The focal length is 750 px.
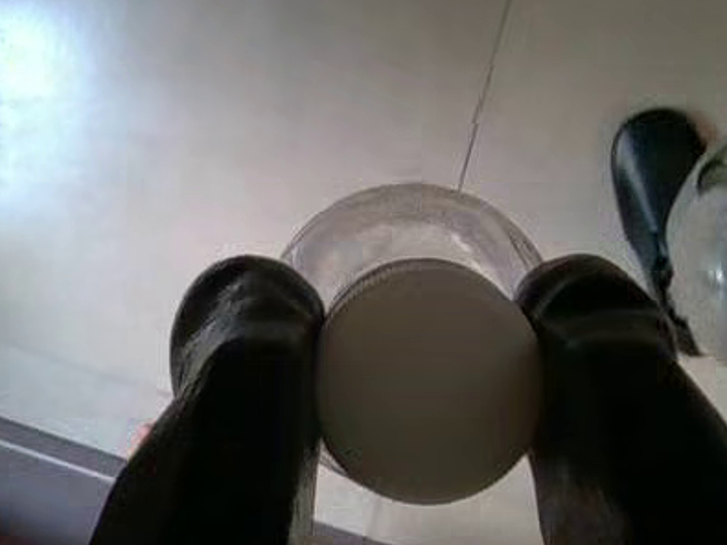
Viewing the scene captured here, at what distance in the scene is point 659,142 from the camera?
0.568 meters

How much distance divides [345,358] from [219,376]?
20 mm

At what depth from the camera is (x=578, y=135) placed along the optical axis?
612mm

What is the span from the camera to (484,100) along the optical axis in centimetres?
62.2

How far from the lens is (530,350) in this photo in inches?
3.32

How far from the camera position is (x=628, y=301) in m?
0.088

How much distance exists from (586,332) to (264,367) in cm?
3.4

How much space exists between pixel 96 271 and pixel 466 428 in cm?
72.4

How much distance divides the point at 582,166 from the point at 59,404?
0.587 m

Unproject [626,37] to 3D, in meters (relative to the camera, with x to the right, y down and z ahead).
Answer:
(0.207, -0.185, 0.585)

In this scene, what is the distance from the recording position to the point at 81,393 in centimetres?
79.6

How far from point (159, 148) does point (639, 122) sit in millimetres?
422

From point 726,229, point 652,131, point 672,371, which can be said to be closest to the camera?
point 672,371

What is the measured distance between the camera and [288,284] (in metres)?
0.092

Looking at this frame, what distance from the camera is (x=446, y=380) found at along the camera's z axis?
0.084m

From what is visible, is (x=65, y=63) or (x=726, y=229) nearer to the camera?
(x=726, y=229)

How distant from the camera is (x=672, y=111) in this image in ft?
1.921

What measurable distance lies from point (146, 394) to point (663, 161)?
53.8cm

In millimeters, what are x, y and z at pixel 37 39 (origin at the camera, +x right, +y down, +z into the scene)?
(-304, -218, 702)

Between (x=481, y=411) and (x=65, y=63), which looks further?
(x=65, y=63)

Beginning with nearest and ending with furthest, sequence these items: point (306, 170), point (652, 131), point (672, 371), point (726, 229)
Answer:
point (672, 371)
point (726, 229)
point (652, 131)
point (306, 170)

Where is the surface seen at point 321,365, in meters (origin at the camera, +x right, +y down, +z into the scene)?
(-0.005, 0.011, 0.086)

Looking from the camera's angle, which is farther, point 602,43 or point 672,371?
point 602,43
